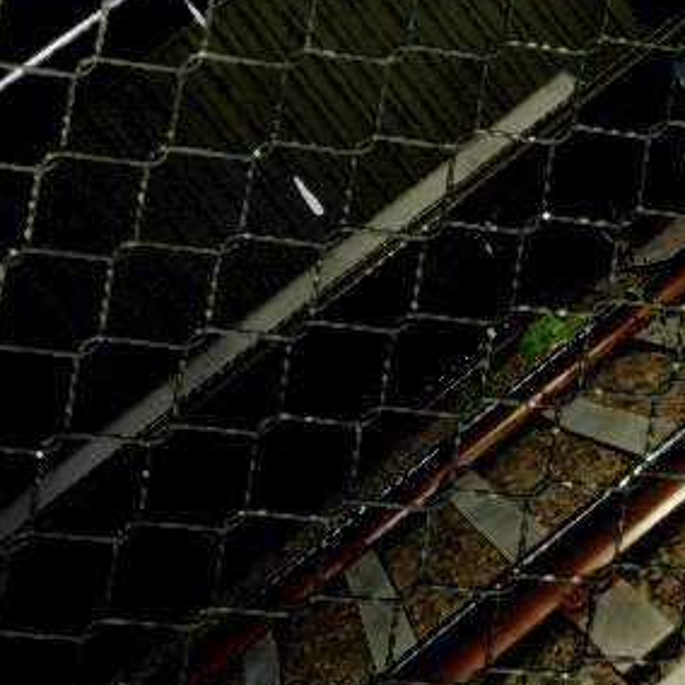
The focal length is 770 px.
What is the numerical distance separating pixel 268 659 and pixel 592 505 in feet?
7.80

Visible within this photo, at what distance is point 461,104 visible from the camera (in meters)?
7.11

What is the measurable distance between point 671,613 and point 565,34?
239 inches

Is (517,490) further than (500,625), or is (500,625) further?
(517,490)

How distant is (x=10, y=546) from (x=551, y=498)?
3.52 meters

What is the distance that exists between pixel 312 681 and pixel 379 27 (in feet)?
18.2

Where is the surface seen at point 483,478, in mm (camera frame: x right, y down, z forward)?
(886, 843, 4853)

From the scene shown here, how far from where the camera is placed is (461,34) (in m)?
7.10

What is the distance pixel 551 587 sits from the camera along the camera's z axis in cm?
286

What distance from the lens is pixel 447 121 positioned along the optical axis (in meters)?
7.09

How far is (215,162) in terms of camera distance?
6896 mm

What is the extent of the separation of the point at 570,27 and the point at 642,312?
3.55m

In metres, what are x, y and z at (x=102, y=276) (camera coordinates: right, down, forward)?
(-2.12, -0.60, 6.82)

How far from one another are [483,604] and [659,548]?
69cm

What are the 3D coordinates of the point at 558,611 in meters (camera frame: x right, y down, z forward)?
(0.80, 0.99, 2.90)

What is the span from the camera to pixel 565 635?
2.83 meters

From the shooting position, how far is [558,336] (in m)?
4.86

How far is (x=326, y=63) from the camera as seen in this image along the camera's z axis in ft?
22.9

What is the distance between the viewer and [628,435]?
3.82m
